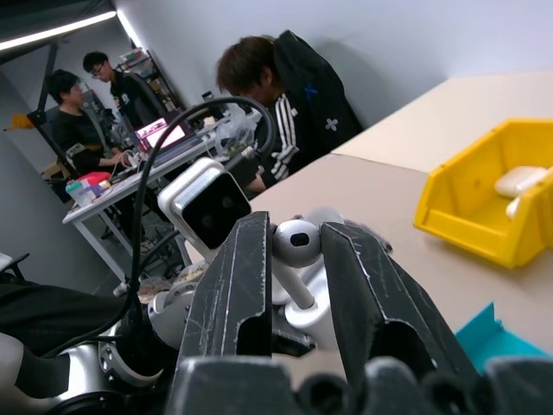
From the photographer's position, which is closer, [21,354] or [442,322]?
[442,322]

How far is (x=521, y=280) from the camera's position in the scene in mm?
300

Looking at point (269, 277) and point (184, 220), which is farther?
point (184, 220)

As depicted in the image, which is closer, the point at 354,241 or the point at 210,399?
the point at 210,399

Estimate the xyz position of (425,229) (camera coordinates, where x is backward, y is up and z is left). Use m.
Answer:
(-0.374, -0.024, -0.166)

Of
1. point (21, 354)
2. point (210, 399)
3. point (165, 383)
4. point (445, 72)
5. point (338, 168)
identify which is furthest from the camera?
point (445, 72)

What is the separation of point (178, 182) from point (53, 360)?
228mm

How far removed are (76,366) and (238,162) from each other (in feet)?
0.797

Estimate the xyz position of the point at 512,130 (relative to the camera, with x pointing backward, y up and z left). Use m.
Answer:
(-0.404, 0.092, -0.283)

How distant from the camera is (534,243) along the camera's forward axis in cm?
30.4

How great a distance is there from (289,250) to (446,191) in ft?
1.137

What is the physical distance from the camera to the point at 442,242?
1.252ft

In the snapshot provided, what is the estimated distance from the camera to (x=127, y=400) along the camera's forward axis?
1.018 ft

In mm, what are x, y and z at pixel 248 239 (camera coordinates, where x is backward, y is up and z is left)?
(-77, -7, 6)

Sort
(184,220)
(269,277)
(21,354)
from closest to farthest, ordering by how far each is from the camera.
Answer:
(269,277) → (184,220) → (21,354)

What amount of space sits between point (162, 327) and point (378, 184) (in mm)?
414

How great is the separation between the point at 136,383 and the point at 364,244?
30.6 cm

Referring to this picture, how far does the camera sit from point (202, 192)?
21.3 centimetres

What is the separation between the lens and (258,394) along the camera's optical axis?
0.141 ft

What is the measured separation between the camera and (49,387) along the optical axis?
287 mm

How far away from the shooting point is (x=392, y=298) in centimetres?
6.4

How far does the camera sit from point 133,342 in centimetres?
29.9

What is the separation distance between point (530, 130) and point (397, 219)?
177 millimetres
